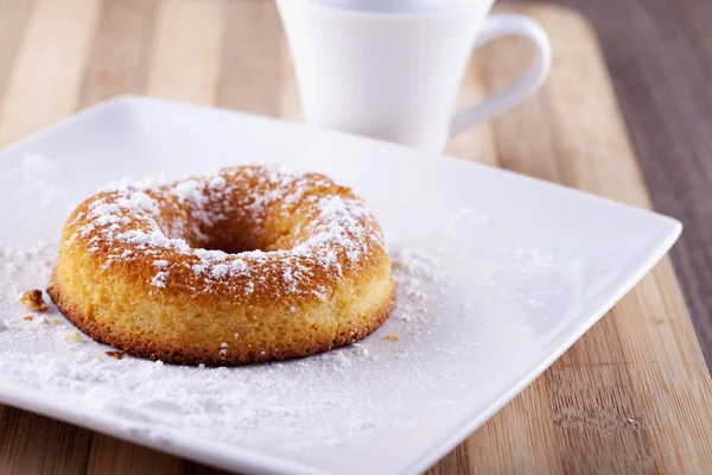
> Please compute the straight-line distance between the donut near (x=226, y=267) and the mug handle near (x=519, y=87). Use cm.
16.8 cm
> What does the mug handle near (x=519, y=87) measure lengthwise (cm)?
4.6 cm
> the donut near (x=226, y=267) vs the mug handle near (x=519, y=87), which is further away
The mug handle
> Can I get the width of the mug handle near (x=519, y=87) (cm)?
2.4 cm
